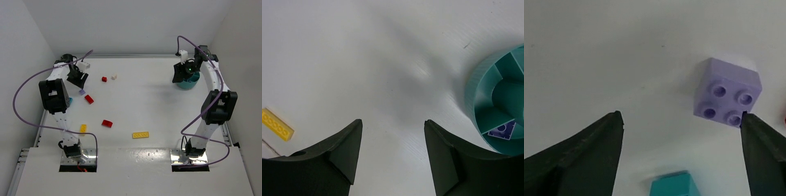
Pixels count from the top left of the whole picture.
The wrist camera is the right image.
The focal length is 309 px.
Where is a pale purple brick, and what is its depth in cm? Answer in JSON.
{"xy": [727, 92], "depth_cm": 17.4}
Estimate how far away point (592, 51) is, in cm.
18.8
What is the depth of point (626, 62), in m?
0.191
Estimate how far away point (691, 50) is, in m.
0.185
